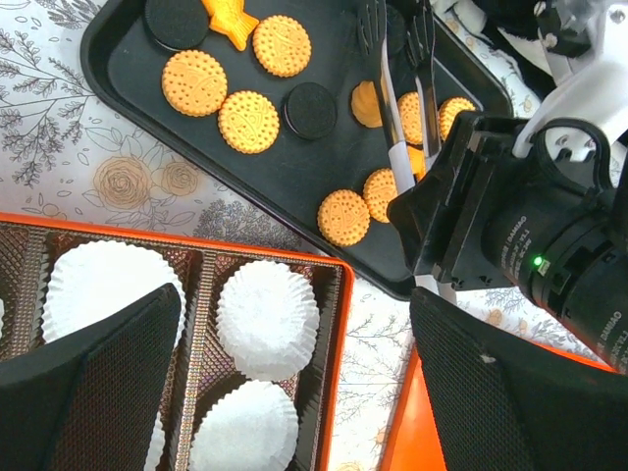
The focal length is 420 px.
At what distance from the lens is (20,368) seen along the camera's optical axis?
0.247 ft

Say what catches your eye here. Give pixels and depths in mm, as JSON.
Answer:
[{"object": "orange box", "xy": [340, 324], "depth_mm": 321}, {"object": "cookies", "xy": [249, 121], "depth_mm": 329}]

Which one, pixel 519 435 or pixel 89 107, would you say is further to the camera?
pixel 89 107

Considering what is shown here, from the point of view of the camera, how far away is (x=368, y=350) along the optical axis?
393 millimetres

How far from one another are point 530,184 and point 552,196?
0.01 meters

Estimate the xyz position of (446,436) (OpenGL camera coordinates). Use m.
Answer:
(0.036, -0.054, -0.114)

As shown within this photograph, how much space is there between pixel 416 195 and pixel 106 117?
0.23 m

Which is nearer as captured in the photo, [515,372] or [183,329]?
[515,372]

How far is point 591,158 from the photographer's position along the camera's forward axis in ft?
0.70

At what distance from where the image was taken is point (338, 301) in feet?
1.07

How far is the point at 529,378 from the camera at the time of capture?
0.245 ft

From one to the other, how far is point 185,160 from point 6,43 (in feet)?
0.45

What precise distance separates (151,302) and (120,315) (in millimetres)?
13

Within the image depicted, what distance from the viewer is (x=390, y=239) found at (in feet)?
1.30

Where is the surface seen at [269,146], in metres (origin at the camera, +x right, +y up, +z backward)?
(-0.037, 0.073, -0.347)

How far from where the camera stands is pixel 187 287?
310 mm

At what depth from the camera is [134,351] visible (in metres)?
0.11

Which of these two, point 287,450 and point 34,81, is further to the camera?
point 287,450
